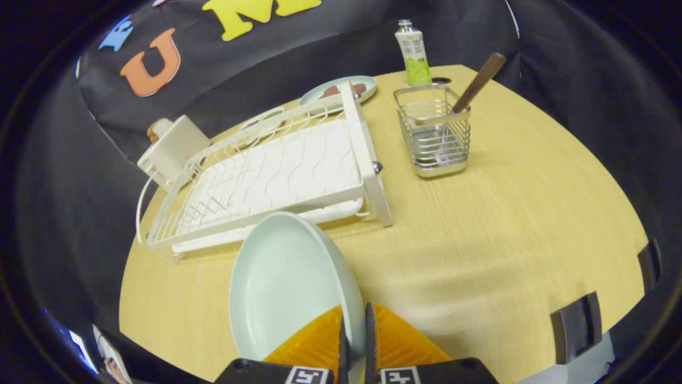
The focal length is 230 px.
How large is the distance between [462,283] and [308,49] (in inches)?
32.29

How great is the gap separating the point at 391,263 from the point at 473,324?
4.35 inches

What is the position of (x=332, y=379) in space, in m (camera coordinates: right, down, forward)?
(-0.005, 0.078, 0.055)

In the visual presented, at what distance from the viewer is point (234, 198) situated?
0.38m

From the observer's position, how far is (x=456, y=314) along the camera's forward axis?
0.15 metres

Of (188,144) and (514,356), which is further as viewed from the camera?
(188,144)

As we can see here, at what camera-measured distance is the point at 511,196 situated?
0.23 meters

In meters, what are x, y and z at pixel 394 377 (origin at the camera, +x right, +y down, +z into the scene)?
(0.018, 0.075, 0.052)

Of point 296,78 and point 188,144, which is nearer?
point 188,144

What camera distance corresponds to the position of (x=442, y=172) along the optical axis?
0.921ft

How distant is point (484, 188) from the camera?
252mm

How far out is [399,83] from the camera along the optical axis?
57.5 cm

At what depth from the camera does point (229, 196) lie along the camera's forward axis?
0.39 m

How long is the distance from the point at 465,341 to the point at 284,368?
0.16 meters

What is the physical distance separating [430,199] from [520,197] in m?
0.12

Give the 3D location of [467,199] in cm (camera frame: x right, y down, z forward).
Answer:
(15.4, 0.6, 24.9)

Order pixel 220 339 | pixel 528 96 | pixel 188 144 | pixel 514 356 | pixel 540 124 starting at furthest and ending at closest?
pixel 528 96
pixel 188 144
pixel 540 124
pixel 220 339
pixel 514 356

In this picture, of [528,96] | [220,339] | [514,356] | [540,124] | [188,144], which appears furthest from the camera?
[528,96]

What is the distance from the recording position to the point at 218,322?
22.7cm

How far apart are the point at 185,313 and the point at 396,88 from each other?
2.425 feet

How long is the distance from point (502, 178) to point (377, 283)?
0.23 metres

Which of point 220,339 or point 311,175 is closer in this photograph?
point 220,339

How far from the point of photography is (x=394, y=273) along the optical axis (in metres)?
0.21
